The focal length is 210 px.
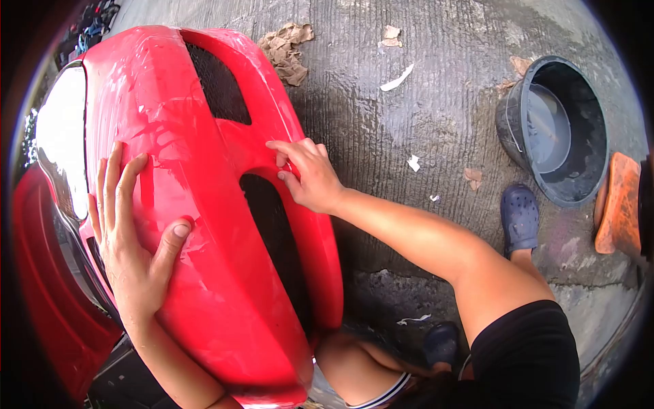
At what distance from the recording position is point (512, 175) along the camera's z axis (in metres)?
0.41

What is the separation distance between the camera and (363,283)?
0.68 metres

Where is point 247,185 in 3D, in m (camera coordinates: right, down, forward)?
(-0.147, -0.039, 0.334)

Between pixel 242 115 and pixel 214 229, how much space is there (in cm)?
25.4

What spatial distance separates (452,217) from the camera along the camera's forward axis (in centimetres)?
51.5

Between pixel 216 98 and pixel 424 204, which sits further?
pixel 424 204

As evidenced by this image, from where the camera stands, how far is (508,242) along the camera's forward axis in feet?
1.41

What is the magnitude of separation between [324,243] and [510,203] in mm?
476

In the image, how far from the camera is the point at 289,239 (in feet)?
1.44

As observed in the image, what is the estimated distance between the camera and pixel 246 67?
0.32 meters

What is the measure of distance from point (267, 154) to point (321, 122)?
267 millimetres

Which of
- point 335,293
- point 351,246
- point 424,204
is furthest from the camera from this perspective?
point 351,246

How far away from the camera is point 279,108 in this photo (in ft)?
1.16

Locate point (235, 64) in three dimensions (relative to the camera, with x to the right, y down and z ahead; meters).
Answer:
(-0.203, -0.294, 0.320)

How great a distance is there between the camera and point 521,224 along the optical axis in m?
0.38

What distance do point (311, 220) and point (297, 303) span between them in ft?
0.75

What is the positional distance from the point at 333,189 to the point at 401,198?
0.959 feet

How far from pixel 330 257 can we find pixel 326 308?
0.528 ft

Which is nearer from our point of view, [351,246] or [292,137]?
[292,137]

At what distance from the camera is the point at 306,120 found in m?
0.58

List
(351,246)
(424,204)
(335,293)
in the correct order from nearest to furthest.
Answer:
1. (335,293)
2. (424,204)
3. (351,246)

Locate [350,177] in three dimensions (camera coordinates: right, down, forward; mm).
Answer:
(45, -88, 599)
